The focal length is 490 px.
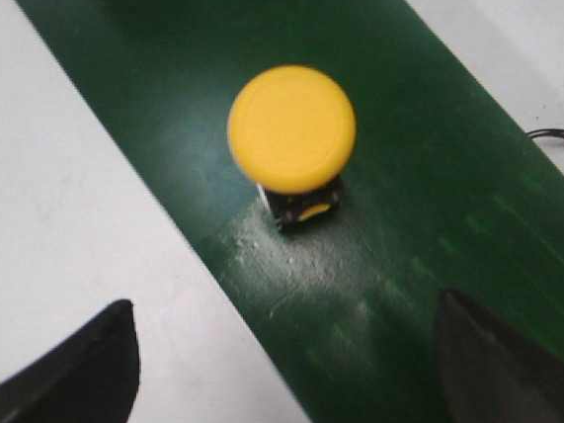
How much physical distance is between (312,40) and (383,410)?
0.541ft

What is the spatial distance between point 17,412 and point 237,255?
141 mm

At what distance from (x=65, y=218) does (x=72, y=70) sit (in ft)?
0.313

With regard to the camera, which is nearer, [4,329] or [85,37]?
[85,37]

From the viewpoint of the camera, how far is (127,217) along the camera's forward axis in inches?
11.30

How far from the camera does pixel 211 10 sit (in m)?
0.233

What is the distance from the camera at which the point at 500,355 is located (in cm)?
8.5

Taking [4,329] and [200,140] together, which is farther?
[4,329]

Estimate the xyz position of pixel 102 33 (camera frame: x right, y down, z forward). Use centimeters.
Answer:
(-8.6, -8.5, 23.3)

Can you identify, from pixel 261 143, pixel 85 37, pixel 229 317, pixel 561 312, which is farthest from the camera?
pixel 229 317

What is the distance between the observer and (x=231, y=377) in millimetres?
269

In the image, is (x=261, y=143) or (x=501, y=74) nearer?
(x=261, y=143)

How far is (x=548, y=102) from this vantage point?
0.949 ft

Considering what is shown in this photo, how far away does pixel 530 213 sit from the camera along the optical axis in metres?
0.208

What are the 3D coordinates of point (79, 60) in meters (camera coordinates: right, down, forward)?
(-0.096, -0.071, 0.231)

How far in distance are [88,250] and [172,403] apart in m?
0.098

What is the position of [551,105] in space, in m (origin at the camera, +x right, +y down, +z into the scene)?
(0.160, -0.063, 0.289)

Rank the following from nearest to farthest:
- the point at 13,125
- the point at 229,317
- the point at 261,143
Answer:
the point at 261,143 → the point at 229,317 → the point at 13,125

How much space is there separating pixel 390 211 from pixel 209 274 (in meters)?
0.083

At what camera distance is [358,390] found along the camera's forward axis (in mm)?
199

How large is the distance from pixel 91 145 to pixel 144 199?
0.156ft

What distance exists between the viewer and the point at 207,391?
268 mm

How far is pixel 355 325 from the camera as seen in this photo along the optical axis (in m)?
0.204
